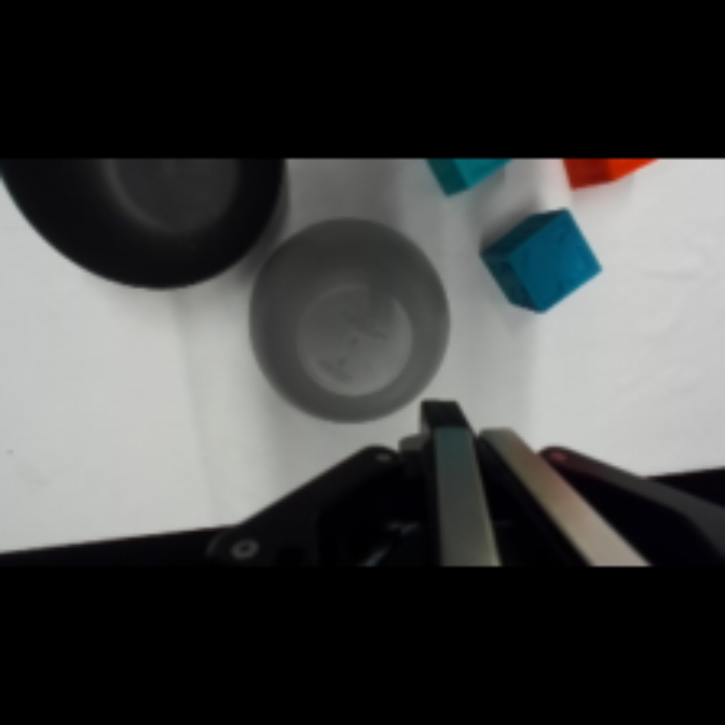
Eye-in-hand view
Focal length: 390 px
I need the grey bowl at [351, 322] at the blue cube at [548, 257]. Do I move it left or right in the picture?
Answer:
right
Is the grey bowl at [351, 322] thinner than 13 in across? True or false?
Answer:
true
